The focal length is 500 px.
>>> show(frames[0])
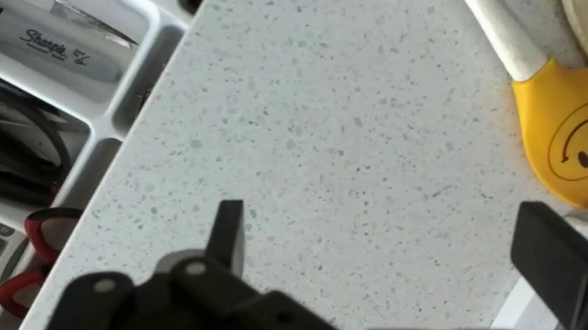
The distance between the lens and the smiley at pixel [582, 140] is 299 mm.
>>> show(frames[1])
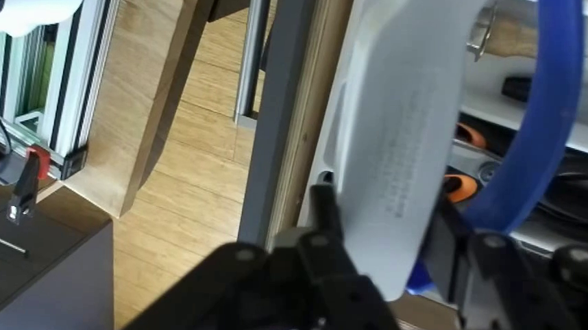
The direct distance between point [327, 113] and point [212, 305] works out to 349 mm.
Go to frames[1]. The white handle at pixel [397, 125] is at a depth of 142 mm.
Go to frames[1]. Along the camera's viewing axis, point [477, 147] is 393 mm out.
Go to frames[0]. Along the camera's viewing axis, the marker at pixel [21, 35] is 355 mm out.
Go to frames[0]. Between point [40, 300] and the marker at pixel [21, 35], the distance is 199 mm.
